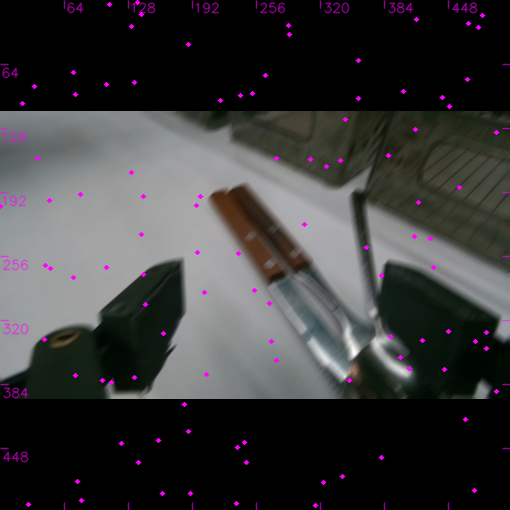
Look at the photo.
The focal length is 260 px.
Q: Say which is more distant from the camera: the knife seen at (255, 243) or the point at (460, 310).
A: the knife seen at (255, 243)
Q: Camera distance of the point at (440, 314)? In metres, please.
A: around 0.068 meters
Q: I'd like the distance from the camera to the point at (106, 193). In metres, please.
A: around 0.237 meters
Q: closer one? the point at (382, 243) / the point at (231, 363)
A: the point at (231, 363)
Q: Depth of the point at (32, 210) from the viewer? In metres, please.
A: around 0.224 meters
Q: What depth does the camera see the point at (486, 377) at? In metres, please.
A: around 0.062 meters
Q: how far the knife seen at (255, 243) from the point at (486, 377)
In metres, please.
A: around 0.129 meters
